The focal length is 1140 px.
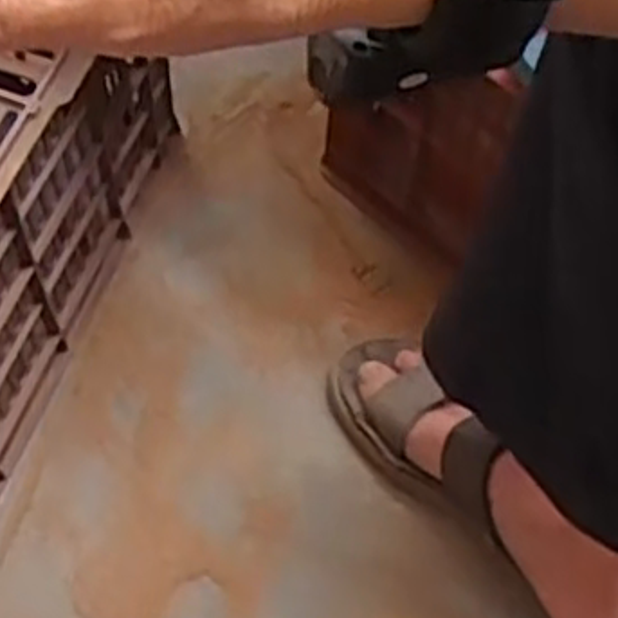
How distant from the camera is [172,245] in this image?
89.7cm

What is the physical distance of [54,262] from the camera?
0.796 m

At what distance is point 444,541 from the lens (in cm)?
80.3

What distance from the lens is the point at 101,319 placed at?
0.877 metres

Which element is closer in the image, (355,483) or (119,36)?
(119,36)

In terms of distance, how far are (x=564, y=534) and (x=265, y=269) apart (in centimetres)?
30.9

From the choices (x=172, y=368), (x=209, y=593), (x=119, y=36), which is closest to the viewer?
(x=119, y=36)

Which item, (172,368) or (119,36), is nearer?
(119,36)

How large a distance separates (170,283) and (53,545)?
220 millimetres

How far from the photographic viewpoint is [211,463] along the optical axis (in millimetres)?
834

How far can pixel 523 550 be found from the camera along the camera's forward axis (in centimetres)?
73.4

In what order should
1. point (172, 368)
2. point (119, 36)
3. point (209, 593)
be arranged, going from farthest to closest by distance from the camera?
point (172, 368) > point (209, 593) > point (119, 36)

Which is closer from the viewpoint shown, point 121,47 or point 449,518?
point 121,47

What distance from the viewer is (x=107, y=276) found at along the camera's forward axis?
0.881 meters

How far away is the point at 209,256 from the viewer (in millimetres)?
896

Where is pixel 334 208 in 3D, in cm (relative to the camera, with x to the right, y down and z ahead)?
(1.9, -8.1, 92.0)

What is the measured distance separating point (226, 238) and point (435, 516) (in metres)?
0.269

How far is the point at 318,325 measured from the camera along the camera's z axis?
884 mm

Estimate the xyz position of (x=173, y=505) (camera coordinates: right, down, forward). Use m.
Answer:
(-0.098, 0.141, 0.817)

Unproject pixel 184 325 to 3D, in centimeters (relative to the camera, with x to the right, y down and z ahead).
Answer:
(-9.7, 1.3, 87.6)

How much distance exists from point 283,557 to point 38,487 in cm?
18.4

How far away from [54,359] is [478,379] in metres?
0.328

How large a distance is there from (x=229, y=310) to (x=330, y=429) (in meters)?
0.124
